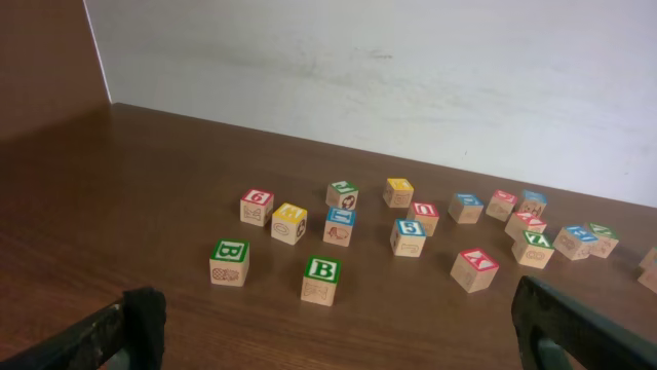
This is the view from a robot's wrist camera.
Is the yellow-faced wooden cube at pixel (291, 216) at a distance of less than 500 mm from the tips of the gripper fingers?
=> Yes.
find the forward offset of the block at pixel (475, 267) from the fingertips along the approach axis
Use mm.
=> 191
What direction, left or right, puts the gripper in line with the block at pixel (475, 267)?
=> right
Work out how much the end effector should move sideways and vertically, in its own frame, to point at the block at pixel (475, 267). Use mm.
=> right 147; down 147
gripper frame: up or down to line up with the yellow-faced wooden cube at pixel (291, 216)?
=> down
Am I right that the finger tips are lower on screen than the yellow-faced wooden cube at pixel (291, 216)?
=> Yes.
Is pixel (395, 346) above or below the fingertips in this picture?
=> Below.
